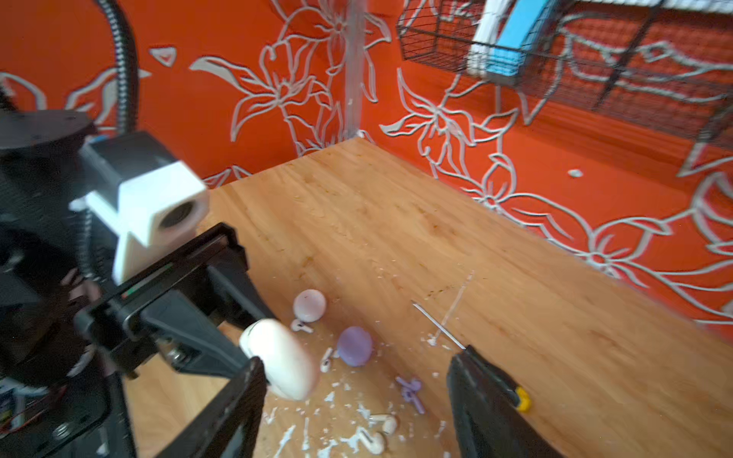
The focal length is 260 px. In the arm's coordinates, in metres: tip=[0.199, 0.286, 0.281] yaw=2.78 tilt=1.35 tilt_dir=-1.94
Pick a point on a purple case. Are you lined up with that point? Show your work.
Purple case: pixel (355, 351)
Where the gripper would land if lowered straight down: below the image
Error right in the image ≈ 0.005 m
Error up in the image ≈ 0.123 m
Image right, in the arm's axes = (cos(yaw), sin(yaw)) = (cos(2.78), sin(2.78)) = (-0.935, 0.354)
Image up, in the arm's axes = (-sin(yaw), cos(yaw)) = (-0.354, -0.935)
Move = error right × image right + error up × image up = 0.005 × (-0.935, 0.354) + 0.123 × (-0.354, -0.935) = (-0.048, -0.113) m
Goal = tip + move = (0.199, 0.286) + (-0.048, -0.113) = (0.151, 0.173) m
Distance to move = √((-0.048)² + (-0.113)²) = 0.123 m
Lined up (within 0.02 m)? 0.123 ≥ 0.02, so no
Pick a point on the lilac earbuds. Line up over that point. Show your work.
Lilac earbuds: pixel (412, 390)
Where the gripper would land if lowered straight down: below the image
Error right in the image ≈ 0.080 m
Error up in the image ≈ 0.084 m
Image right, in the arm's axes = (cos(yaw), sin(yaw)) = (cos(2.78), sin(2.78)) = (-0.935, 0.354)
Image up, in the arm's axes = (-sin(yaw), cos(yaw)) = (-0.354, -0.935)
Move = error right × image right + error up × image up = 0.080 × (-0.935, 0.354) + 0.084 × (-0.354, -0.935) = (-0.105, -0.050) m
Goal = tip + move = (0.199, 0.286) + (-0.105, -0.050) = (0.094, 0.236) m
Distance to move = √((-0.105)² + (-0.050)²) = 0.116 m
Lined up before the move (within 0.02 m)? 0.116 ≥ 0.02, so no
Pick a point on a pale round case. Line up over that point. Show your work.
Pale round case: pixel (309, 304)
Where the gripper would land if lowered straight down: below the image
Error right in the image ≈ -0.066 m
Error up in the image ≈ 0.188 m
Image right, in the arm's axes = (cos(yaw), sin(yaw)) = (cos(2.78), sin(2.78)) = (-0.935, 0.354)
Image up, in the arm's axes = (-sin(yaw), cos(yaw)) = (-0.354, -0.935)
Move = error right × image right + error up × image up = -0.066 × (-0.935, 0.354) + 0.188 × (-0.354, -0.935) = (-0.005, -0.199) m
Goal = tip + move = (0.199, 0.286) + (-0.005, -0.199) = (0.194, 0.087) m
Distance to move = √((-0.005)² + (-0.199)²) = 0.199 m
Lined up before the move (within 0.02 m)? 0.199 ≥ 0.02, so no
